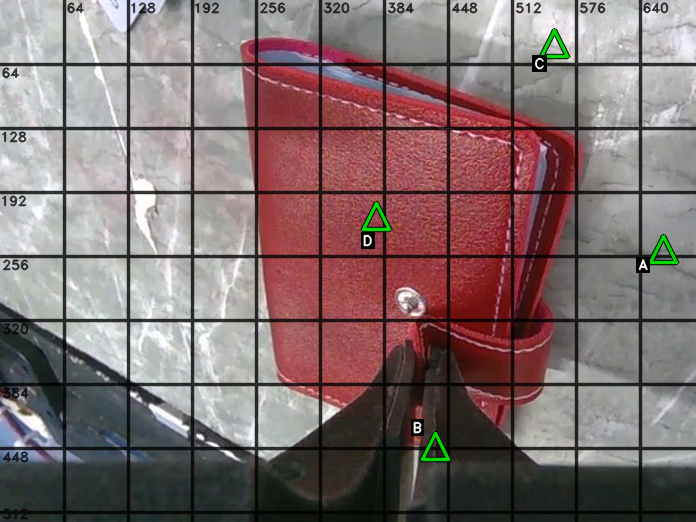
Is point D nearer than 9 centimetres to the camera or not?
no
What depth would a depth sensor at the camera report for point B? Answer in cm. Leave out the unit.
8
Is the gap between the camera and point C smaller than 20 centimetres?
yes
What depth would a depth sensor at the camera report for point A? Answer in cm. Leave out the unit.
11
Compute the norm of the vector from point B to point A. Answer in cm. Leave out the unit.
7
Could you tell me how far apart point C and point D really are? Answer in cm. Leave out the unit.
5
